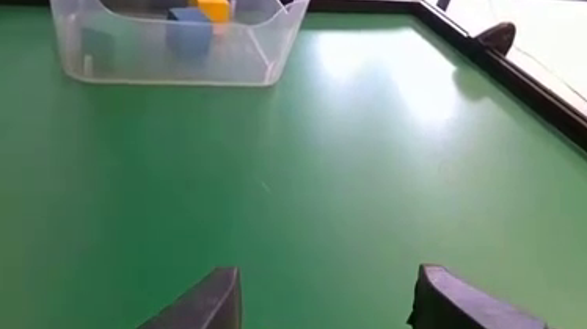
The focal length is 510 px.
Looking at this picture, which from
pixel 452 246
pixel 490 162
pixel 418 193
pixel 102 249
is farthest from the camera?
pixel 490 162

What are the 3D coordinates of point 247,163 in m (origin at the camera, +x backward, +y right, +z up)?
(-0.358, -0.032, 0.000)

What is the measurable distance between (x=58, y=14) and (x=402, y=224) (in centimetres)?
27.8

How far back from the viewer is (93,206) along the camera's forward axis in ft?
0.964

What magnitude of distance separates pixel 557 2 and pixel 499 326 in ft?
16.042

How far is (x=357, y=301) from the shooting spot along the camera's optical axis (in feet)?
0.933

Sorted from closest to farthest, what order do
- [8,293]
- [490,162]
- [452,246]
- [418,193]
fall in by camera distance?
[8,293], [452,246], [418,193], [490,162]

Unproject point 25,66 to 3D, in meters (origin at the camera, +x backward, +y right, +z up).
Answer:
(-0.388, -0.204, 0.074)

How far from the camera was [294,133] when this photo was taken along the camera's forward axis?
0.402 meters

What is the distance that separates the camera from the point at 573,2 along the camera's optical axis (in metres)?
4.377

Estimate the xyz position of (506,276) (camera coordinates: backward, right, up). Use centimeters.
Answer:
(-33.1, 13.9, -7.3)

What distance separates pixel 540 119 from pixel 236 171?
0.344m

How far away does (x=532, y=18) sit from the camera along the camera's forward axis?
3.815m

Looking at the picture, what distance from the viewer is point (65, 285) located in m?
0.248

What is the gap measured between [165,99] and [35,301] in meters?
0.200

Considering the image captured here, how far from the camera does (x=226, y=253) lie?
29.0 centimetres

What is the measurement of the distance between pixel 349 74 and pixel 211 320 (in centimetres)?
44.9

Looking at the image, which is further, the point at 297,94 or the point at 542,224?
the point at 297,94

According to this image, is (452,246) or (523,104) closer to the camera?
(452,246)

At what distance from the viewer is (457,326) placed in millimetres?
80

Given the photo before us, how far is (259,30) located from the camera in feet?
1.316

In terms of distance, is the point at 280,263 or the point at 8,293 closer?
the point at 8,293

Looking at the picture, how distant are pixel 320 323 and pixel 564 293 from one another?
0.174 metres
